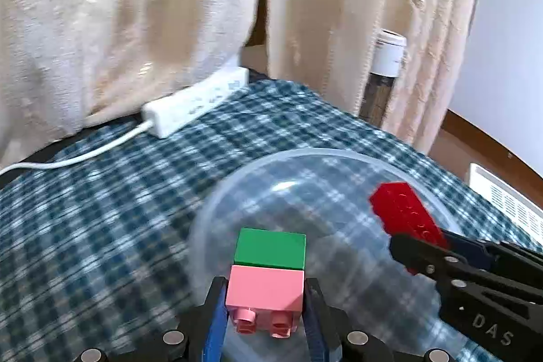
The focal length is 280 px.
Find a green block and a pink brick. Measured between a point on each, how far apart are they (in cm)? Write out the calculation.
Green block: pixel (258, 248), depth ~ 12.3 cm
Pink brick: pixel (263, 298), depth ~ 10.7 cm
Offset across the image ~ 1.9 cm
Depth offset = 12.3 - 10.7 = 1.6 cm
Straight-line distance = sqrt(offset across the image**2 + depth offset**2) = sqrt(1.9**2 + 1.6**2) = 2.5 cm
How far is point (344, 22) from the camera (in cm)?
40.8
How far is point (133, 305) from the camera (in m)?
0.18
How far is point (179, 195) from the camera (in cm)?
26.3
